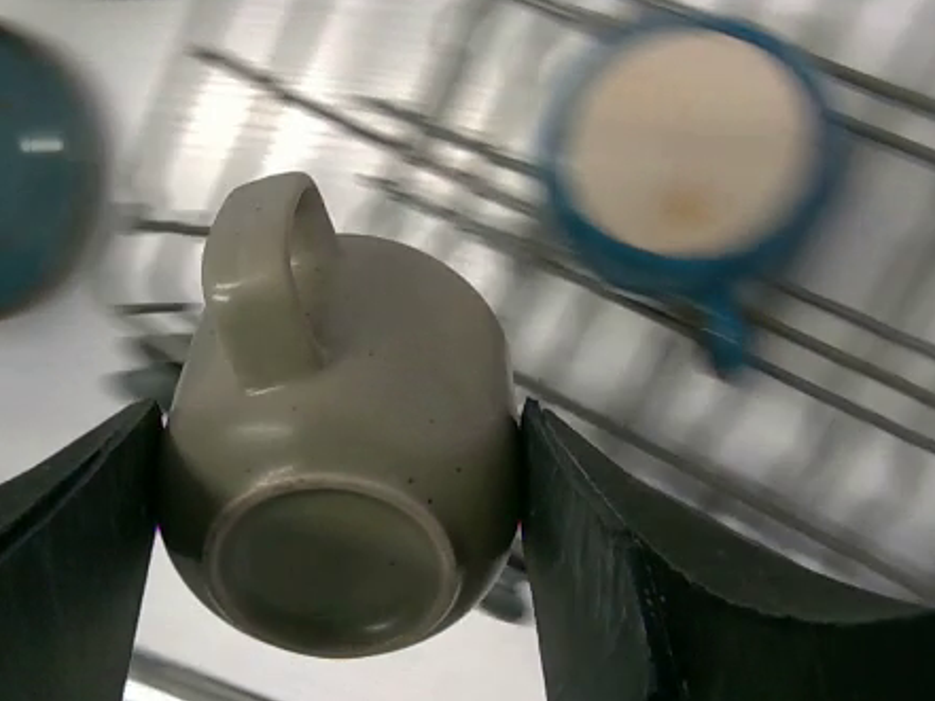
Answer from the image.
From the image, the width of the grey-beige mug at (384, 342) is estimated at 5.6 cm.
